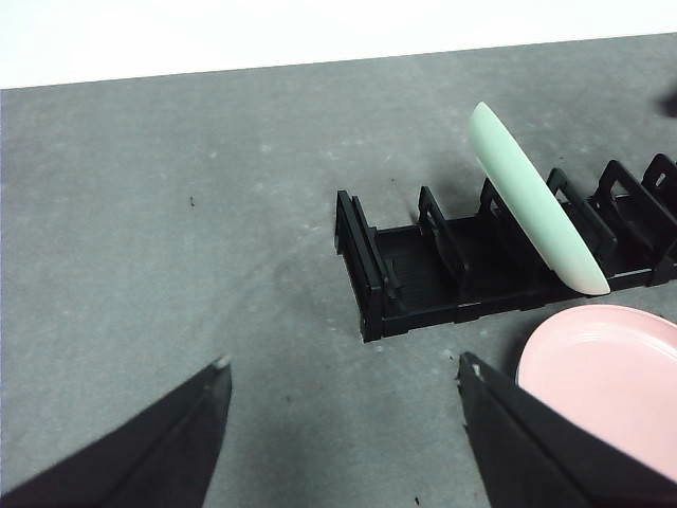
### from the fingertips, is the rack at pixel [424, 265] under 0.86 meters away
yes

